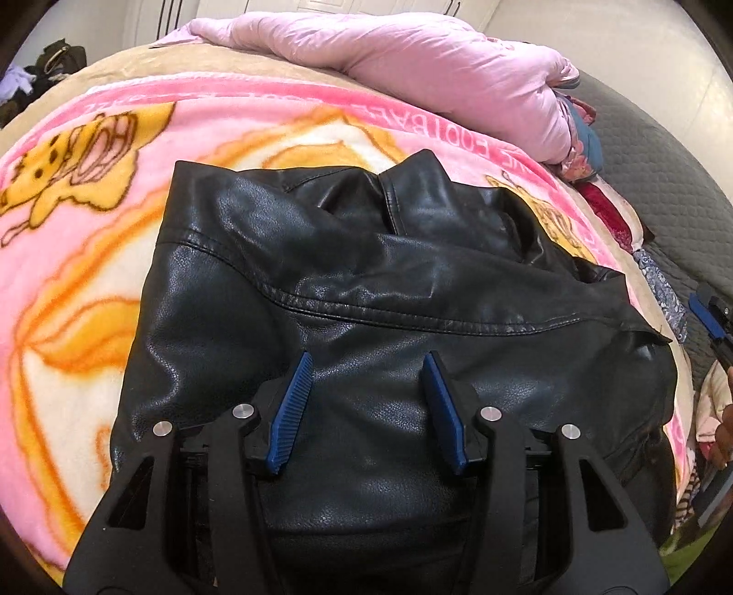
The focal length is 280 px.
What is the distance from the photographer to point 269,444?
0.201ft

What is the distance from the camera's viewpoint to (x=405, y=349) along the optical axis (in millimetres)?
116

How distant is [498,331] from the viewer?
0.135 metres

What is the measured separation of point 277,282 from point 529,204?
38.2cm

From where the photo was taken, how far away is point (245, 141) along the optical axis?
20.9cm

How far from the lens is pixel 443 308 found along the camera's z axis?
12.9 centimetres

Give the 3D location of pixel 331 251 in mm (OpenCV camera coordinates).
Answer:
(-16, -18, 128)

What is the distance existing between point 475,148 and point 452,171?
0.143m

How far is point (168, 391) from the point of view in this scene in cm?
7.1

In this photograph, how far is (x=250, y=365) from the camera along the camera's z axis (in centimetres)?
9.4

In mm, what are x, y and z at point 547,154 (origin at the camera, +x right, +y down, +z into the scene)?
(559, -420, 663)

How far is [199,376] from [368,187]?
0.156 metres

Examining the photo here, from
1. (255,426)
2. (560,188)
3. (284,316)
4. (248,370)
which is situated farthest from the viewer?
(560,188)

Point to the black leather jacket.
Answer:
(367, 284)

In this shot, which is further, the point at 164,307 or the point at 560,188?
the point at 560,188

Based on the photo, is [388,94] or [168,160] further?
[388,94]

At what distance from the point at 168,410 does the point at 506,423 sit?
102 mm

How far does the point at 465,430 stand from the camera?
0.216 feet
